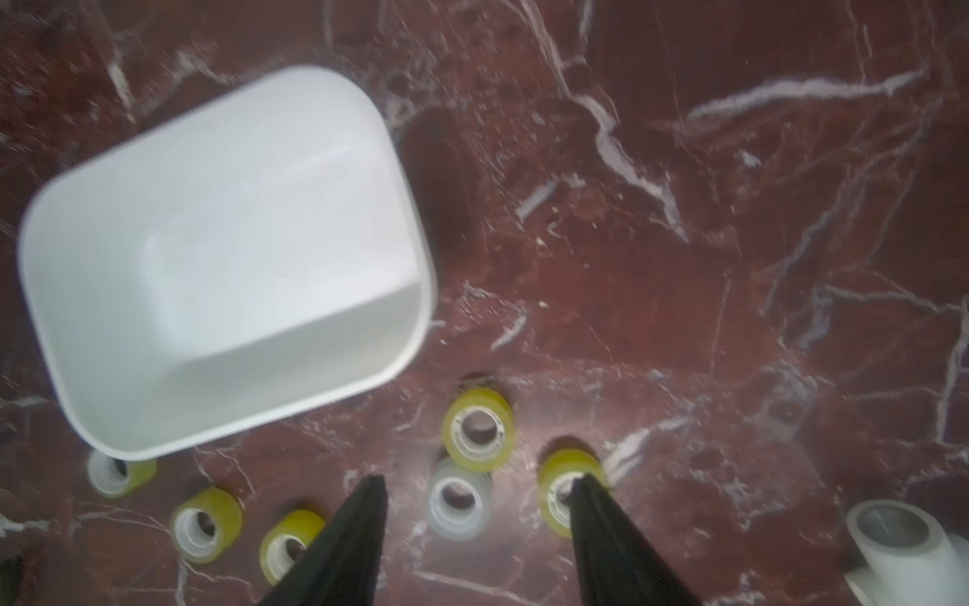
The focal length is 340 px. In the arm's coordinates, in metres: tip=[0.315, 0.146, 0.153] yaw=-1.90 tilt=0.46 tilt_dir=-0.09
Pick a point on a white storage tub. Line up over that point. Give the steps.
White storage tub: pixel (227, 272)
Where the gripper would land: (502, 372)
Gap right in the image ≈ -0.209 m
Gap up in the image ≈ 0.064 m
Image right, in the arm's axes = (cos(yaw), sin(yaw)) = (cos(-1.90), sin(-1.90)) = (-0.323, -0.946)
Image up, in the arm's axes = (-sin(yaw), cos(yaw)) = (0.946, -0.323)
Move = gap right × image right + gap up × image up = -0.209 × (-0.323, -0.946) + 0.064 × (0.946, -0.323) = (0.128, 0.177) m
New position = tip + move = (0.315, 0.146) + (0.128, 0.177) = (0.443, 0.323) m
Length of the move = √(0.128² + 0.177²) = 0.218 m
Lined up before moving (within 0.02 m)? 0.218 ≥ 0.02, so no
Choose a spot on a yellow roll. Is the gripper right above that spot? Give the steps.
Yellow roll: pixel (301, 524)
Where the gripper would land: (502, 372)
Gap right in the image ≈ -0.148 m
Gap up in the image ≈ -0.111 m
Image right, in the arm's axes = (cos(yaw), sin(yaw)) = (cos(-1.90), sin(-1.90)) = (-0.323, -0.946)
Image up, in the arm's axes = (-sin(yaw), cos(yaw)) = (0.946, -0.323)
Move = gap right × image right + gap up × image up = -0.148 × (-0.323, -0.946) + (-0.111) × (0.946, -0.323) = (-0.057, 0.176) m
New position = tip + move = (0.315, 0.146) + (-0.057, 0.176) = (0.258, 0.322) m
Length of the move = √((-0.057)² + 0.176²) = 0.185 m
Lined up (within 0.02 m)? 0.185 ≥ 0.02, so no
